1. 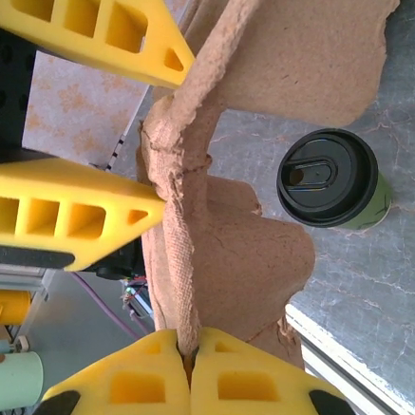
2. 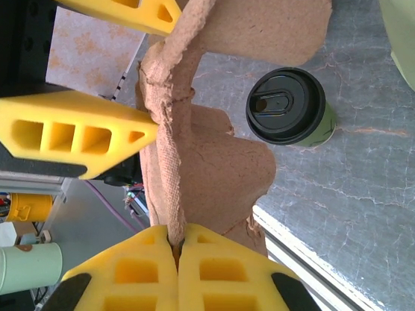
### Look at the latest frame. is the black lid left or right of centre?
right

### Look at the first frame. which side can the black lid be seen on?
right

